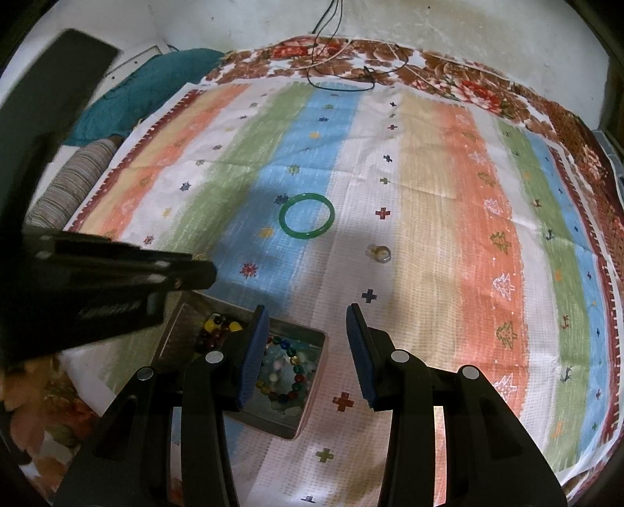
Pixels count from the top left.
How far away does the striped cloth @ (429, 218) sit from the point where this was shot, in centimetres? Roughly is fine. 29 centimetres
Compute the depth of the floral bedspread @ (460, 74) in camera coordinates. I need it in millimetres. 502 millimetres
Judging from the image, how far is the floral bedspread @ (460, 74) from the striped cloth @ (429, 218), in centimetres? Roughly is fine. 67 centimetres
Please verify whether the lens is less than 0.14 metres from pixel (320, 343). No
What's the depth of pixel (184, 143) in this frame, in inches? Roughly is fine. 18 inches
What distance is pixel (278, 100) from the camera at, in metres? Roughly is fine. 0.50 metres
